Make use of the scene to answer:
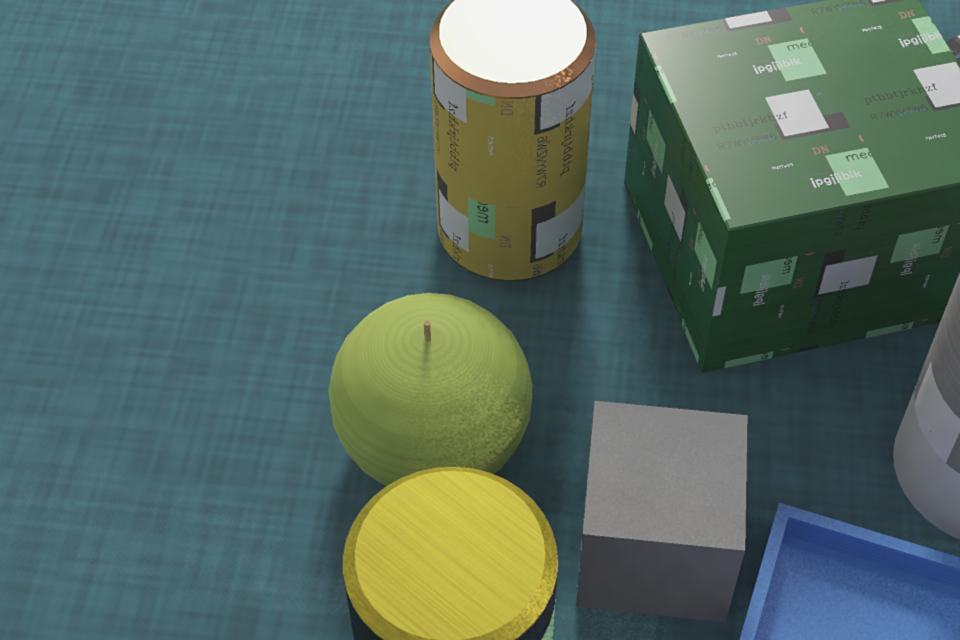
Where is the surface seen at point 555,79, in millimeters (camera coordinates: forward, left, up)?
(592, -29, 93)

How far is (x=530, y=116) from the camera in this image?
599 mm

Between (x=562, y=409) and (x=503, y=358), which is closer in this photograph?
(x=503, y=358)

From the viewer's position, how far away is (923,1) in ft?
2.610

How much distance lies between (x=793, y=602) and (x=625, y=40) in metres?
0.318

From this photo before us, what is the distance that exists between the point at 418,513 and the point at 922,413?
0.220 m

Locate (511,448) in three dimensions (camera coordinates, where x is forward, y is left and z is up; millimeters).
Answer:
(593, -12, -50)

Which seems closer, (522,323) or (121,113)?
(522,323)

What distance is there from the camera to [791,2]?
796mm

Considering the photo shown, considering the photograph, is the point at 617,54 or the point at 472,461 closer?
the point at 472,461

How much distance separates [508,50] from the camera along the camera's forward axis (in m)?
0.600

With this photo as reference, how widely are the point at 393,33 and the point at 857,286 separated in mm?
284

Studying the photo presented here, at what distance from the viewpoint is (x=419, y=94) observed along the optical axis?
2.484 feet

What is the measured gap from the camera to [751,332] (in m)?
0.639

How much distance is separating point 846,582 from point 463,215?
21.8cm

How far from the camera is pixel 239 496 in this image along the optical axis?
0.621 metres

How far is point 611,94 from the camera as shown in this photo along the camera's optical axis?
2.481 ft
